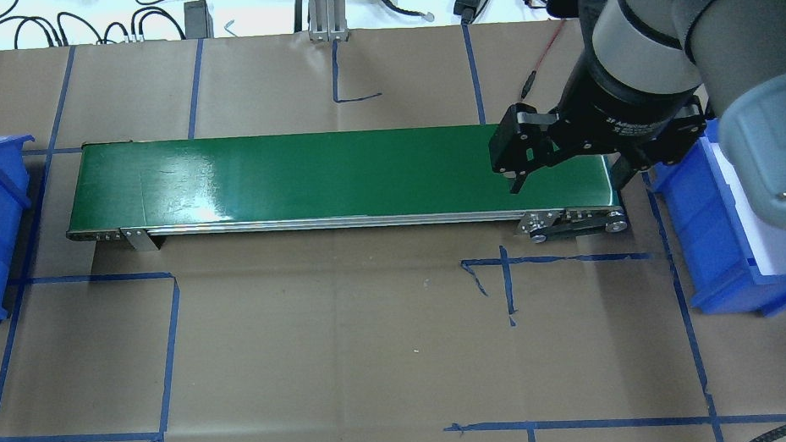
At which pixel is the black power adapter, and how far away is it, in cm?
(199, 24), 120.4 cm
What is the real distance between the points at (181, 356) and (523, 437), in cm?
47.8
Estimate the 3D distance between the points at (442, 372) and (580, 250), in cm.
28.1
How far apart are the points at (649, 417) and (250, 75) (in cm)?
82.4
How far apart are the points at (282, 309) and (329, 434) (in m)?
0.193
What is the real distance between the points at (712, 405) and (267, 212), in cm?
64.9
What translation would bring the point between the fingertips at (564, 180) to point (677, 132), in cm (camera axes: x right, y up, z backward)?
4.9, 2.2, 8.9
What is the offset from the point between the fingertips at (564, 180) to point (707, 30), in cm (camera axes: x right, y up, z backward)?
-4.7, 2.2, 27.4
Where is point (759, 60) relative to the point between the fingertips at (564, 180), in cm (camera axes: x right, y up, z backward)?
-4.2, 0.0, 29.8
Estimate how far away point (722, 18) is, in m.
0.254
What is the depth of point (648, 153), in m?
0.486
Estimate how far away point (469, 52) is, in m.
1.041
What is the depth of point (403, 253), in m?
0.893
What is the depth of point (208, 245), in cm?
91.0
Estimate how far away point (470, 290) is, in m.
0.860
